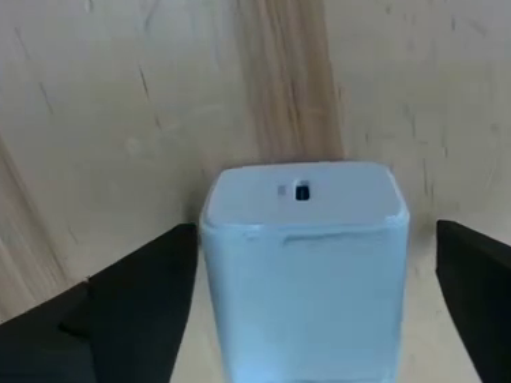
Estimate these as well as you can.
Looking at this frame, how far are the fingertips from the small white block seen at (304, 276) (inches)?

1.2 in

